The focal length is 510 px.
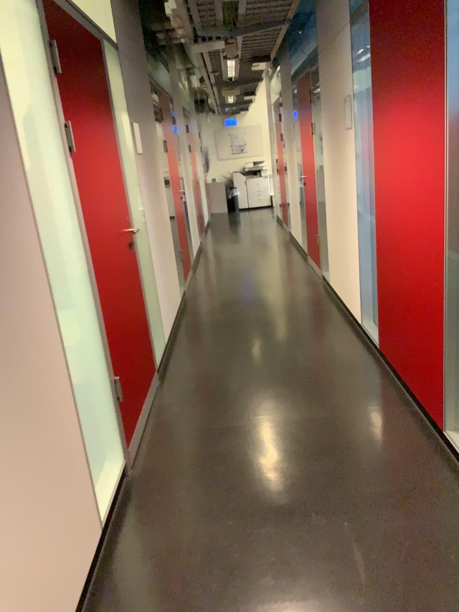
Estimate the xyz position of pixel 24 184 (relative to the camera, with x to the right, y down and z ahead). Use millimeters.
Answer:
(-601, -339, 1502)

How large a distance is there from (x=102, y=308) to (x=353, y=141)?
7.13 ft

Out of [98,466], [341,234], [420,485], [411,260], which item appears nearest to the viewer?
[98,466]

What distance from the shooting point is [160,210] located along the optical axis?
445 centimetres

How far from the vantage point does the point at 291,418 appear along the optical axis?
2812mm

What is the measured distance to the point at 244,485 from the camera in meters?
2.29

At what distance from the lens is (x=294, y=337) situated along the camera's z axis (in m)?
4.00

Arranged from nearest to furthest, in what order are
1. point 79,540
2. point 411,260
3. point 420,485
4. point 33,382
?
point 33,382 < point 79,540 < point 420,485 < point 411,260

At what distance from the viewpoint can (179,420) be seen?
2934 mm

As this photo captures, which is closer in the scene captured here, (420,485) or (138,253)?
(420,485)

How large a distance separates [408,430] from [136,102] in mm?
2775

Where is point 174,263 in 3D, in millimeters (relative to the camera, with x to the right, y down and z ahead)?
(-518, -349, 4910)

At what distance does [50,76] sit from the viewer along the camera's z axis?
2.02 metres

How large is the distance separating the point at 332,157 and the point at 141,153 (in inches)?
59.1

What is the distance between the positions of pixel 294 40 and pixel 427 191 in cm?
302

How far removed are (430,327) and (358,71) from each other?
1790 mm

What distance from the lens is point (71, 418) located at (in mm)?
1746

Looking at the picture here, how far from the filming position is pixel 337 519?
6.63 ft

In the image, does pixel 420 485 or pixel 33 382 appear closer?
pixel 33 382

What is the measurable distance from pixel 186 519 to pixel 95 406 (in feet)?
1.96

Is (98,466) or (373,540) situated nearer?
(373,540)

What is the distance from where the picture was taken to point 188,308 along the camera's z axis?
16.3ft

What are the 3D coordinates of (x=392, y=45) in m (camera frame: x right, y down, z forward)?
(0.79, -1.23, 2.48)
